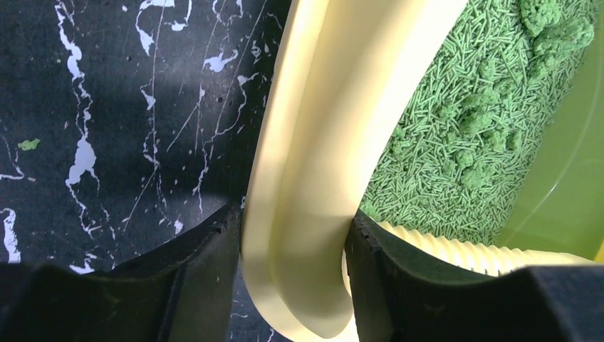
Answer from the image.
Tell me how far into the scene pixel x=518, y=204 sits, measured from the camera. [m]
Roughly 0.276 m
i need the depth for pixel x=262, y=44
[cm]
Roughly 19.8 cm
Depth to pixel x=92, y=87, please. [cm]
Roughly 17.4 cm
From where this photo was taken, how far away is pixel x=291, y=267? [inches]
Roughly 5.3 in
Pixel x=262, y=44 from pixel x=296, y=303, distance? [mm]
Roughly 156 mm
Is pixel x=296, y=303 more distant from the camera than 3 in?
Yes
